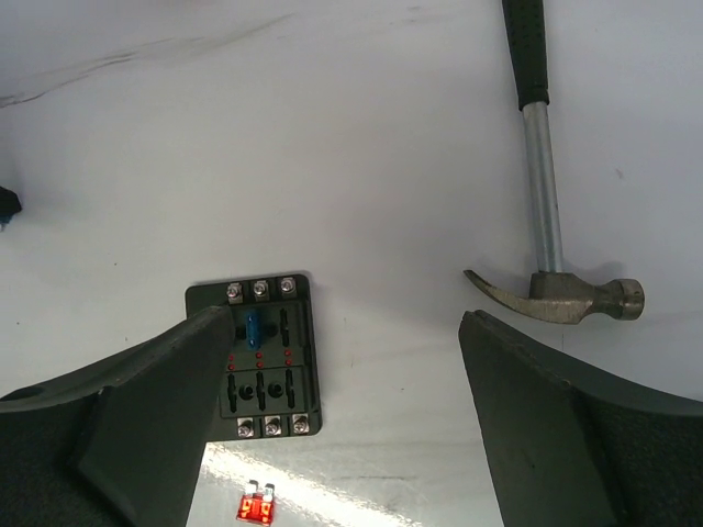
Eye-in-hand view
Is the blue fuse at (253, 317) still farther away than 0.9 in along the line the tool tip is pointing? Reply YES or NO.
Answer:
YES
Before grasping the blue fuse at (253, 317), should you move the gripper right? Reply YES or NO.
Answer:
NO
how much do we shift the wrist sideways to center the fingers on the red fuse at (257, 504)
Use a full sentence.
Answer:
To line the gripper up with the red fuse at (257, 504), it needs to move 4.6 cm to the left.
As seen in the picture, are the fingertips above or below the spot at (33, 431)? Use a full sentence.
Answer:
In the picture, the fingertips are above the spot at (33, 431).
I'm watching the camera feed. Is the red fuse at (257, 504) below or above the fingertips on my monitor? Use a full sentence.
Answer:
The red fuse at (257, 504) appears below the fingertips in the image.
